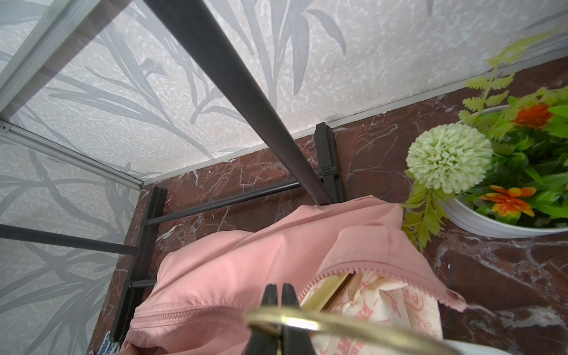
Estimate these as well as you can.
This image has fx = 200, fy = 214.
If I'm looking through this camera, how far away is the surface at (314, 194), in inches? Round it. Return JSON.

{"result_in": 10}

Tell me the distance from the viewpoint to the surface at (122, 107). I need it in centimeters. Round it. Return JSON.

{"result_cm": 48}

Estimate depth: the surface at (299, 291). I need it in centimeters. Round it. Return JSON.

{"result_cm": 23}

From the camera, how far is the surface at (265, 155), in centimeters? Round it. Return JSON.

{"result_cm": 52}

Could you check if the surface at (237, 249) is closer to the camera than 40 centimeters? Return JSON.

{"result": true}

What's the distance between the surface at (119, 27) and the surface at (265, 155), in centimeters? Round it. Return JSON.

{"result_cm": 35}

